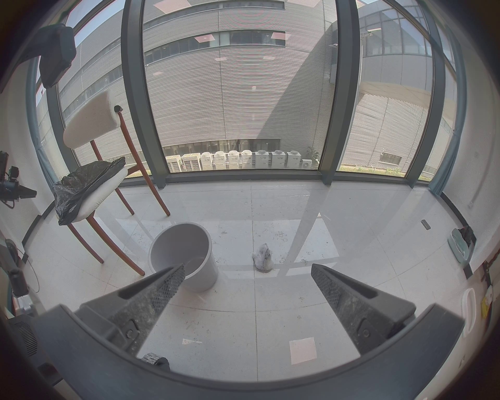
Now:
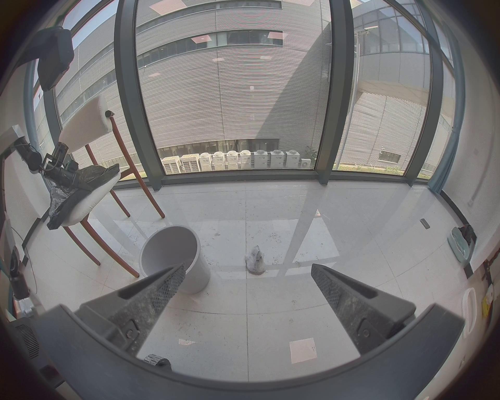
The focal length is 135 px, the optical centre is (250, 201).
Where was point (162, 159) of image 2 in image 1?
[166, 158]
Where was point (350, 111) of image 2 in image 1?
[353, 112]
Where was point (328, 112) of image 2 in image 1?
[333, 114]
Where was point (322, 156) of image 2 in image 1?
[326, 156]
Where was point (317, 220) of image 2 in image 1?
[320, 220]
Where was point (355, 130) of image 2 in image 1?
[357, 132]
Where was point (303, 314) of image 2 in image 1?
[310, 311]
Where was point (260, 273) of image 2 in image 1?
[268, 270]
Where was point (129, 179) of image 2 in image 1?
[134, 176]
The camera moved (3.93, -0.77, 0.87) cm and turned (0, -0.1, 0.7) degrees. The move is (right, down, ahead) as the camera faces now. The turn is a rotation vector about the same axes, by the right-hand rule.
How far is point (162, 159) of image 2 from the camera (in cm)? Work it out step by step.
Match in image 1: (166, 158)
Lens distortion: too large to triangulate
Estimated depth ≈ 104.4 cm
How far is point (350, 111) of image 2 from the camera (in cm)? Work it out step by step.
Match in image 1: (353, 112)
Lens distortion: too large to triangulate
Estimated depth ≈ 77.2 cm
